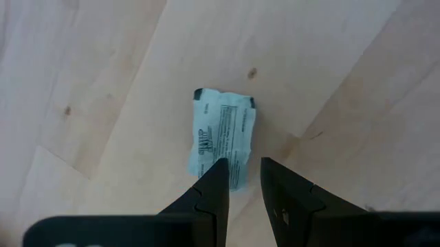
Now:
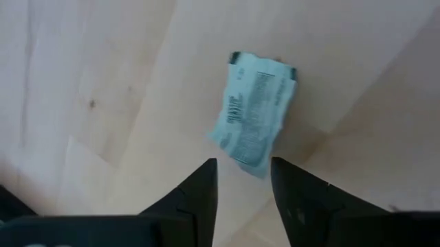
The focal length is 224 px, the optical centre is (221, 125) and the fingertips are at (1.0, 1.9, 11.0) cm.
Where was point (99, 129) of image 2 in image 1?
[72, 138]
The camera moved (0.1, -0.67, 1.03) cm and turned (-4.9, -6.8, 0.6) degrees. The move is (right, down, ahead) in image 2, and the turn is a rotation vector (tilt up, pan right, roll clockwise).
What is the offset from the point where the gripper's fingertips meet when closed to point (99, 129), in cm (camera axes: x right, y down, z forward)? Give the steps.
Match in image 1: (72, 138)
Lens distortion: small
With the camera's turn undone = (72, 138) rotated by (4.9, 6.8, -0.6) degrees = (108, 120)
Parallax in x = 108 - 99 = 9 px, too small to triangulate
Depth by eye ≈ 15.9 cm
Right of the camera ≈ -8.8 cm
Down from the camera ≈ 0.2 cm
Offset = (right, down, depth) - fingertips = (-8.8, 0.2, 15.9) - (1.0, 1.9, 11.0) = (-9.8, -1.7, 4.9) cm
Between the fingers? no
